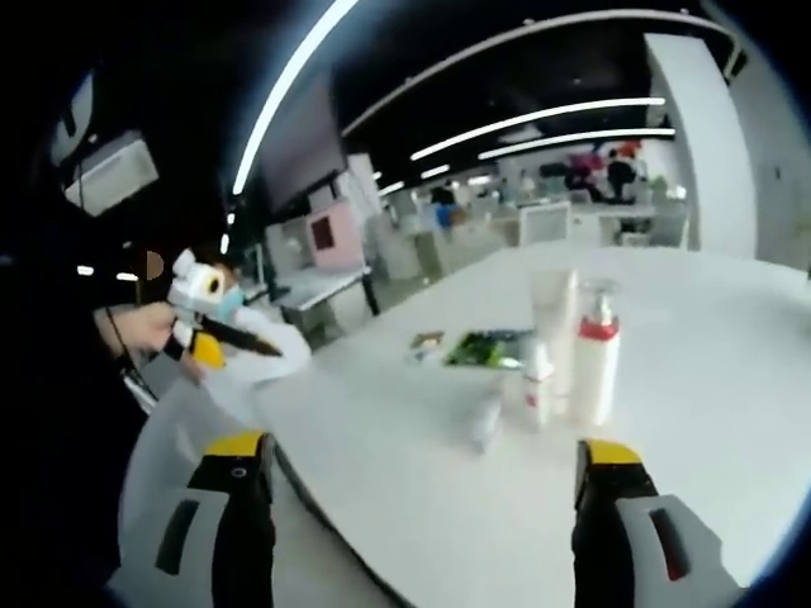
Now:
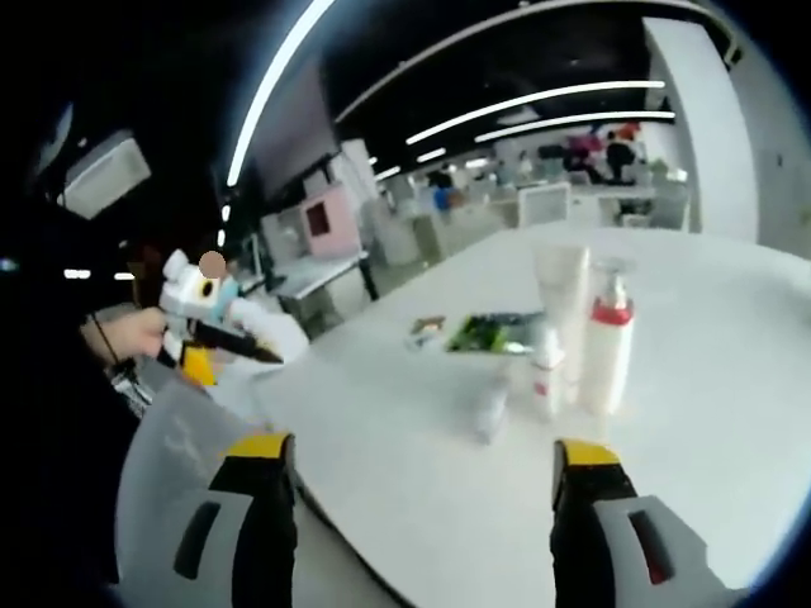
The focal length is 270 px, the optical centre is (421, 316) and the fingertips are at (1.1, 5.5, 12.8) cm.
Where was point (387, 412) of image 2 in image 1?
[385, 422]
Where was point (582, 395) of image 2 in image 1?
[570, 407]
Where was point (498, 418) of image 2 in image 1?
[492, 429]
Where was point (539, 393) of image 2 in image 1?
[529, 404]
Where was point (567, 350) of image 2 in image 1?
[555, 364]
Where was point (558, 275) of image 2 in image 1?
[549, 295]
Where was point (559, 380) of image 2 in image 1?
[548, 393]
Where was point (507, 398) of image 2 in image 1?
[501, 409]
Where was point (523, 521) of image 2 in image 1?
[517, 528]
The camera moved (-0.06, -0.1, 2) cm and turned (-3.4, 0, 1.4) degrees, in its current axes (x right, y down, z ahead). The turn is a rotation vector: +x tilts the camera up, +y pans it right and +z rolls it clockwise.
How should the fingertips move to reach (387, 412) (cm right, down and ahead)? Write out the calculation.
Same point in image 1: (385, 422)
Lens distortion: small
Corrected for the turn = (385, 422) rotated by (3.4, 0, -1.4) degrees = (388, 405)
Shift in y = 405 - 412 = -7 px, too small to triangulate
Estimated depth ~ 35.3 cm
Right of the camera ~ -4.8 cm
Down from the camera ~ 13.2 cm
From the fingertips = (right, down, depth) - fingertips = (-4.8, 13.2, 35.3) - (1.1, 5.5, 12.8) = (-5.9, 7.7, 22.5) cm
Between the fingers? no
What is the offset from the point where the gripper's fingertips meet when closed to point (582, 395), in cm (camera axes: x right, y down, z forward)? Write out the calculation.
Same point in image 1: (570, 407)
Lens distortion: too large to triangulate
Estimated depth ~ 24.9 cm
Right of the camera ~ 17.6 cm
Down from the camera ~ 8.7 cm
From the fingertips = (right, down, depth) - fingertips = (17.6, 8.7, 24.9) - (1.1, 5.5, 12.8) = (16.5, 3.2, 12.1) cm
Between the fingers? no
